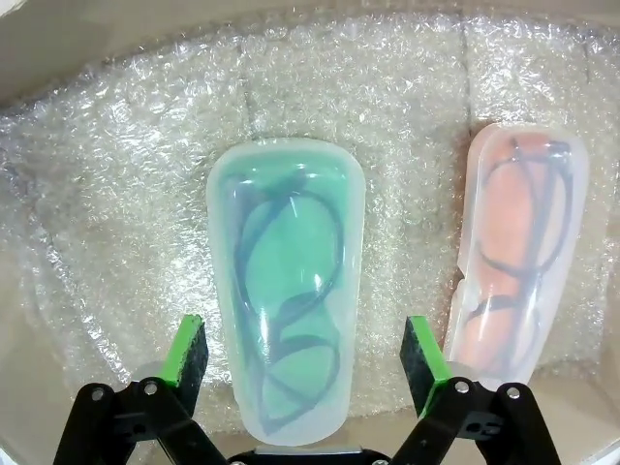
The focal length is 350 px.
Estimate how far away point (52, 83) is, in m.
0.114
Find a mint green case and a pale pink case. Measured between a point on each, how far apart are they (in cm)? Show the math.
Mint green case: pixel (287, 292), depth ~ 15.2 cm
Pale pink case: pixel (518, 261), depth ~ 15.0 cm
Offset across the image ~ 11.2 cm
Depth offset = 15.2 - 15.0 = 0.2 cm
Total distance = sqrt(offset across the image**2 + depth offset**2) = sqrt(11.2**2 + 0.2**2) = 11.2 cm
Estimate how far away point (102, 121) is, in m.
0.132
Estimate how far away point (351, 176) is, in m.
0.145
